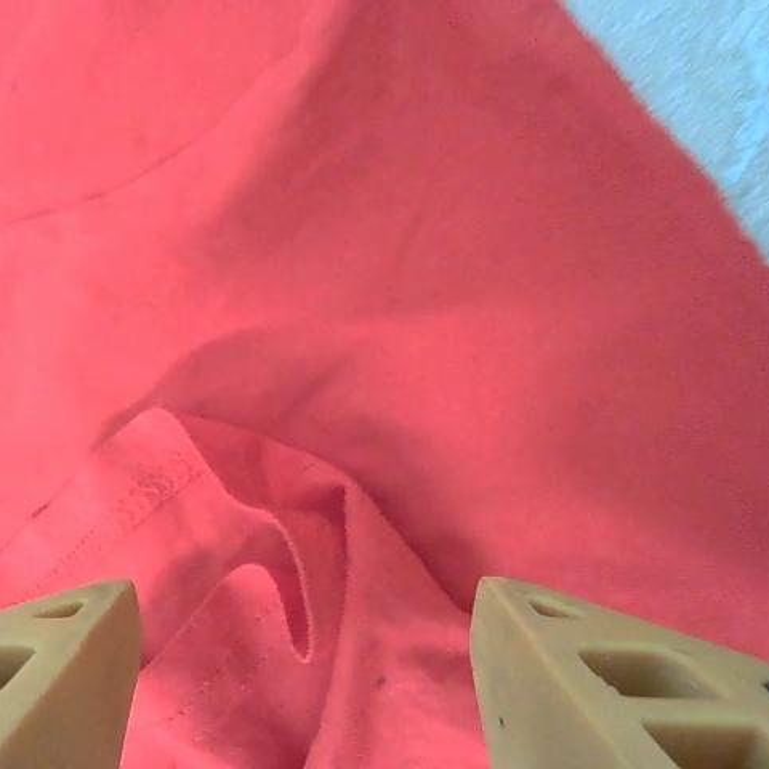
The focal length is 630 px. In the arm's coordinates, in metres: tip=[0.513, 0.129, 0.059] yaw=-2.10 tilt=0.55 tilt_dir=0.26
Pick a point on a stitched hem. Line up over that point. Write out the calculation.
Stitched hem: at (138, 481)
Where the gripper would land: (383, 532)
Error right in the picture ≈ -0.061 m
Error up in the picture ≈ 0.005 m
Picture right, in the arm's axes = (cos(yaw), sin(yaw)) = (cos(-2.10), sin(-2.10)) = (-0.505, -0.863)
Picture up, in the arm's axes = (-sin(yaw), cos(yaw)) = (0.863, -0.505)
Move = error right × picture right + error up × picture up = -0.061 × (-0.505, -0.863) + 0.005 × (0.863, -0.505) = (0.035, 0.050) m
New position = tip + move = (0.513, 0.129) + (0.035, 0.050) = (0.548, 0.179) m
Distance to move = √(0.035² + 0.050²) = 0.061 m
Already lined up (within 0.02 m)? 0.061 ≥ 0.02, so no
